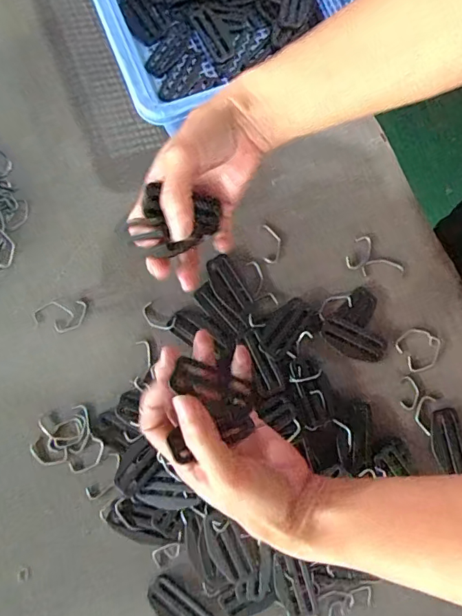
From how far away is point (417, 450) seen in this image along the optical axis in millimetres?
391

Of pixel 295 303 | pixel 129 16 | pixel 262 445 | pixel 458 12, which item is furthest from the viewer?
pixel 129 16

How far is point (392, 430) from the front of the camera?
395 mm

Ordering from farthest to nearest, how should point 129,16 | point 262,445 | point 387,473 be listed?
point 129,16
point 387,473
point 262,445

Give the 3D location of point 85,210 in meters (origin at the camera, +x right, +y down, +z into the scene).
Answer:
(-0.137, -0.091, 0.438)

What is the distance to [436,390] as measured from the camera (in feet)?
1.337

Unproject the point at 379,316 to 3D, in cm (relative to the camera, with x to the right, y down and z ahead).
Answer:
(13.3, 0.8, 41.8)

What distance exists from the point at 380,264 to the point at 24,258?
1.065ft

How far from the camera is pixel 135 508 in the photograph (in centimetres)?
38.2

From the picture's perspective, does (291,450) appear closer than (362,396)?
Yes

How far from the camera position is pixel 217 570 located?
36.5 centimetres

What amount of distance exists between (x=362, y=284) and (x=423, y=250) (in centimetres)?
6.9

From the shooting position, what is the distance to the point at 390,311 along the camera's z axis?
1.377ft

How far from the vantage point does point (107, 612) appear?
37.4 centimetres

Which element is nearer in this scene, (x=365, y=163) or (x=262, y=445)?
(x=262, y=445)

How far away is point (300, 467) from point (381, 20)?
277mm

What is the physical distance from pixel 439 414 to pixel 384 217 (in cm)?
18.5

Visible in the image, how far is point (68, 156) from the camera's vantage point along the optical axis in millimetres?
451

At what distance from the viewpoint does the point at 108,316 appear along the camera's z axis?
0.416 m

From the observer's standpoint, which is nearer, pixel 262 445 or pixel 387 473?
pixel 262 445

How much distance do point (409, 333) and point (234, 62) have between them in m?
0.312

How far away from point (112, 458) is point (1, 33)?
432mm

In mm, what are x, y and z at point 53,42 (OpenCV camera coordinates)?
(-181, -270, 475)
